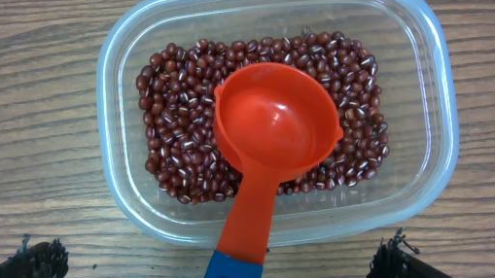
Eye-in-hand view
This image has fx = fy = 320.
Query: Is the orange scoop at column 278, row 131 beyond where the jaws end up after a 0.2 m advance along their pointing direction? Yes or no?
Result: No
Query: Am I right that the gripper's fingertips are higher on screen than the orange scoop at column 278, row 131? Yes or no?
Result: No
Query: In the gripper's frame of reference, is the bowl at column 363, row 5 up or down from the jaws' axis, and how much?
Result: 0.069 m up
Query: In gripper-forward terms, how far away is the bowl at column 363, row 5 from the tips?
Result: 0.093 m
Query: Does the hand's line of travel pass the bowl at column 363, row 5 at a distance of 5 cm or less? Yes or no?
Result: No
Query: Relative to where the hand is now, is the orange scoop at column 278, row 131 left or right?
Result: Right
